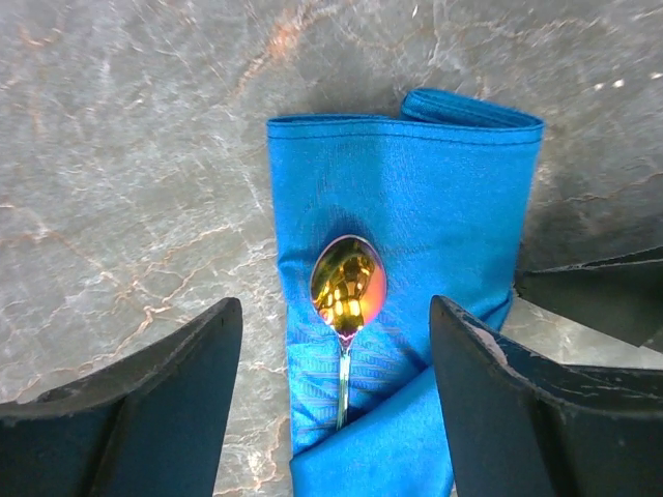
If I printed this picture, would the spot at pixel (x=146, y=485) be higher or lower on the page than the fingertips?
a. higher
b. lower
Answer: b. lower
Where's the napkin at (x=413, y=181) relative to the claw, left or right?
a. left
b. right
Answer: b. right
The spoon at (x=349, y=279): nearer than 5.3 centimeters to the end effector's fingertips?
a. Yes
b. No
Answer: a. Yes
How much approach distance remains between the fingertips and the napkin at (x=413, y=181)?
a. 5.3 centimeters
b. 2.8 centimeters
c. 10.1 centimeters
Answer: a. 5.3 centimeters
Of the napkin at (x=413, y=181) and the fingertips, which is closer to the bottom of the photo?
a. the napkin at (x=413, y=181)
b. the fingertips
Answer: b. the fingertips
